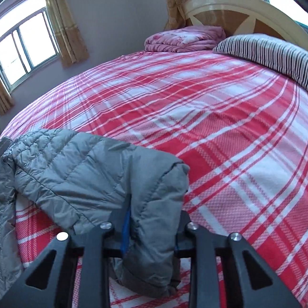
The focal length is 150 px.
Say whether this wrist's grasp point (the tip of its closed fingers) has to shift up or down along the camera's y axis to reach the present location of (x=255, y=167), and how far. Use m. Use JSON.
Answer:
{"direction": "up", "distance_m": 0.028}

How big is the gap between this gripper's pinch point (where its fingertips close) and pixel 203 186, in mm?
69

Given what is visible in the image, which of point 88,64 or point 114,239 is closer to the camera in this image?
point 114,239

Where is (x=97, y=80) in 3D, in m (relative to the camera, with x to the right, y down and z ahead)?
(-0.287, -0.382, 0.646)

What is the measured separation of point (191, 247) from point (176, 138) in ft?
0.58

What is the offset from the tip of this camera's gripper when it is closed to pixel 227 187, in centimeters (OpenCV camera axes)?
(9.0, -0.6, 2.3)

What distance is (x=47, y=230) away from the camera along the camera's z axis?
0.14 metres

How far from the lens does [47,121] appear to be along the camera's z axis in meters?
0.43

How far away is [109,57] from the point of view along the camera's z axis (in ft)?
5.70

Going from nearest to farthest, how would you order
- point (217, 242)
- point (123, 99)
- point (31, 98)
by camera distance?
1. point (217, 242)
2. point (123, 99)
3. point (31, 98)

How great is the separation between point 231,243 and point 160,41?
47.95 inches

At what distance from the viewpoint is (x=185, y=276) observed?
0.315ft

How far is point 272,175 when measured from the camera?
0.472 feet

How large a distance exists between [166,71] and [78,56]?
1.76 m

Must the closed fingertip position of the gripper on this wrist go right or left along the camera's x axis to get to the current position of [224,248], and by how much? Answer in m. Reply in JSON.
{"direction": "right", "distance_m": 0.045}

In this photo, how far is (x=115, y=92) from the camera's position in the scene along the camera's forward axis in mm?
435

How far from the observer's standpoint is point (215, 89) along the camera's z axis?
0.34 meters

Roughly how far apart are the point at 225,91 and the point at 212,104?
3.65 inches

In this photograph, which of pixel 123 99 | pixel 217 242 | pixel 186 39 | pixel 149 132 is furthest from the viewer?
pixel 186 39

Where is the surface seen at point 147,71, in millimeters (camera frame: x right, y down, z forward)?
(-25, -359, 554)

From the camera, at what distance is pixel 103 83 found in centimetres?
57.2

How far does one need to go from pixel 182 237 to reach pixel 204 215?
0.07 meters

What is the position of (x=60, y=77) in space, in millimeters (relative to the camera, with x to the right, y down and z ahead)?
(-1322, -1140, 1556)

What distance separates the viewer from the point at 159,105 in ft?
1.03

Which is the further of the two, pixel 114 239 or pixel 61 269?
pixel 114 239

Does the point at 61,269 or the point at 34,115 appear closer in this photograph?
the point at 61,269

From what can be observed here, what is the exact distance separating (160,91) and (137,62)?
1.838ft
